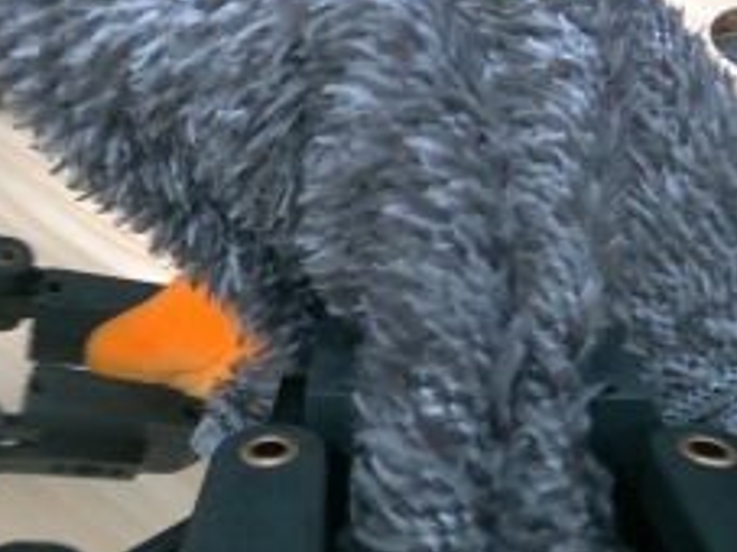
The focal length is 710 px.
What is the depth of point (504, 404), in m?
0.075
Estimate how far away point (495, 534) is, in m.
0.072
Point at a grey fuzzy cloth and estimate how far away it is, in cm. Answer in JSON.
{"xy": [433, 144], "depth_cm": 7.8}
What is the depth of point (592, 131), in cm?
8.3
